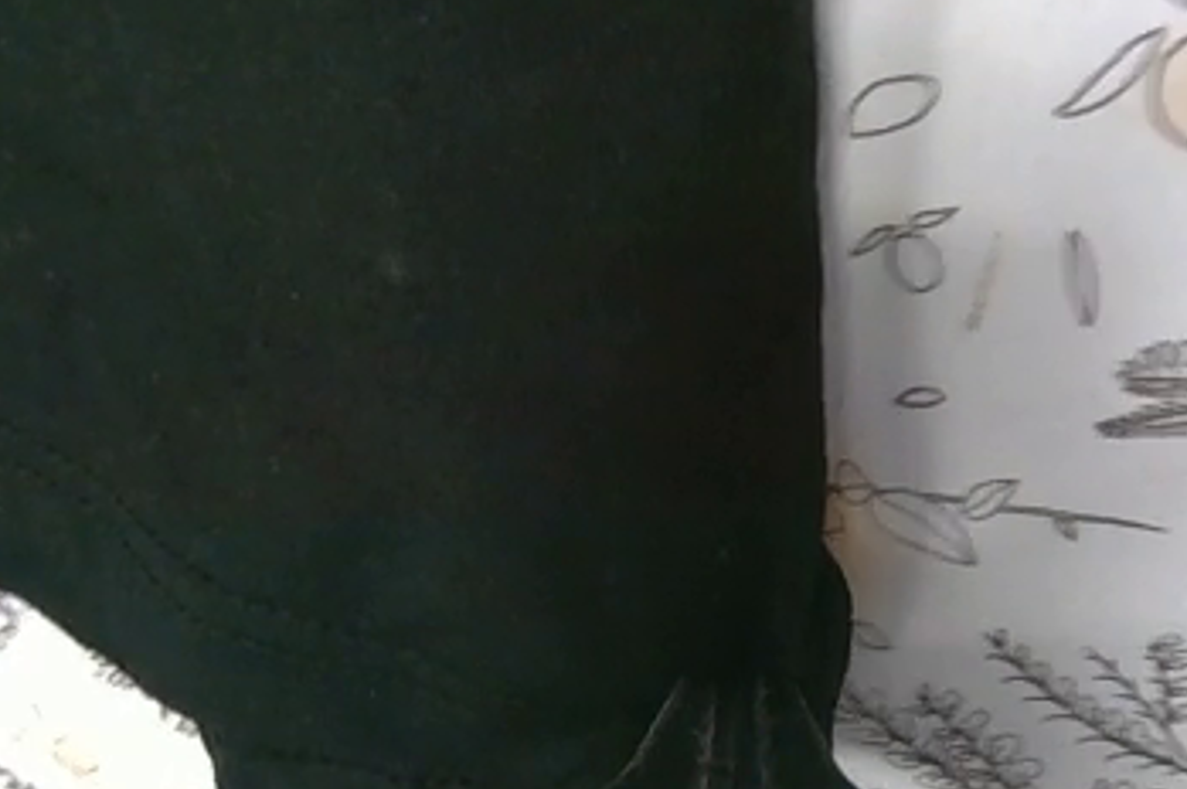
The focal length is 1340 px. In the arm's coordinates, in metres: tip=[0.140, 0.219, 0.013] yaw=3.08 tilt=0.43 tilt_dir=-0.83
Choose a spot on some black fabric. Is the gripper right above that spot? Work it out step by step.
Black fabric: at (243, 212)
Spot straight below the gripper: (745, 687)
Offset right in the picture ~ -0.052 m
Offset up in the picture ~ 0.051 m
Picture right, in the arm's axes = (cos(yaw), sin(yaw)) = (cos(3.08), sin(3.08)) = (-0.998, 0.062)
Picture up, in the arm's axes = (-sin(yaw), cos(yaw)) = (-0.062, -0.998)
Move = offset right * picture right + offset up * picture up = -0.052 * (-0.998, 0.062) + 0.051 * (-0.062, -0.998) = (0.049, -0.054) m
Target = tip + move = (0.140, 0.219) + (0.049, -0.054) = (0.189, 0.165) m
Distance to move = sqrt(0.049**2 + (-0.054)**2) = 0.073 m
Lined up (within 0.02 m)? 0.073 >= 0.02, so no
